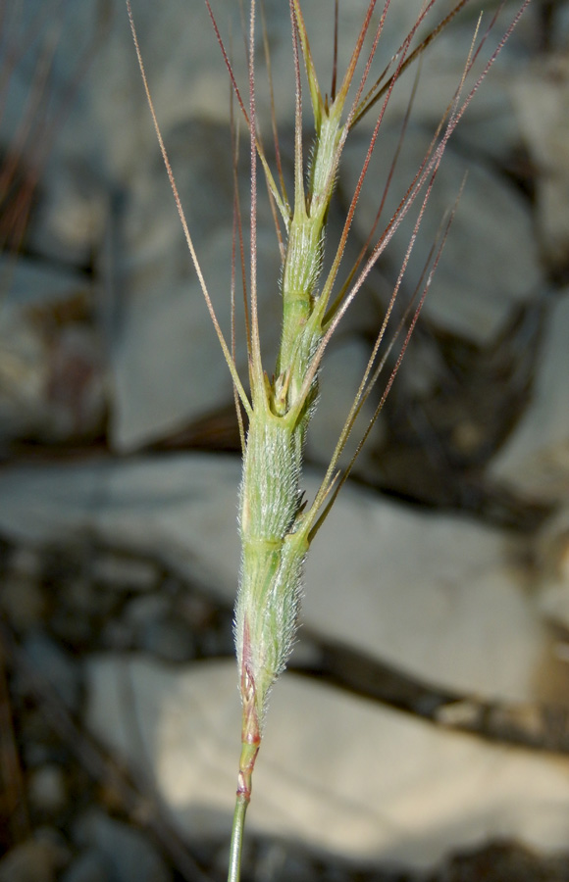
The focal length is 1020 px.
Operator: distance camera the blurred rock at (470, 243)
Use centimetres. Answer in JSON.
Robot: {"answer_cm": 19.6}
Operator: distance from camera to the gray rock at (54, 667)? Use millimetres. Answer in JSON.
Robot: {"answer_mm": 182}
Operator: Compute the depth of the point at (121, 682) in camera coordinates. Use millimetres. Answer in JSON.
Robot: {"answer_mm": 181}
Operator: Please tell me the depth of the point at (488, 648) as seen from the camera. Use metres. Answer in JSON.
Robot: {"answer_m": 0.175}
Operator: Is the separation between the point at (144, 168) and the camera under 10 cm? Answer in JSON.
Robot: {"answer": false}
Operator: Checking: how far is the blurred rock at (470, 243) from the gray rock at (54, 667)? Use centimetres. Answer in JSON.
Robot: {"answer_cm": 11.0}
